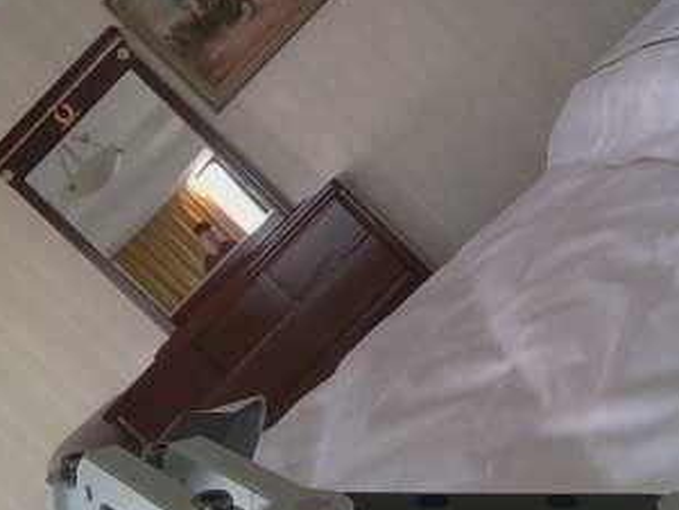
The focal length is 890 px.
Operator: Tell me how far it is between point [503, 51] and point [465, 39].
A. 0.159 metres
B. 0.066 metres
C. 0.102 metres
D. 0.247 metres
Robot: A
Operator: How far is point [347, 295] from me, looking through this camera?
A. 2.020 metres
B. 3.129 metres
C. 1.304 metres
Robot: B
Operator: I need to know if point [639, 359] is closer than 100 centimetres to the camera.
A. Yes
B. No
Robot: A
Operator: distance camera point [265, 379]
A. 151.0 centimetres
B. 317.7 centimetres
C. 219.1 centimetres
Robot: B
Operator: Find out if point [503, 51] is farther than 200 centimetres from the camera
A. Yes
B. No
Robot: A
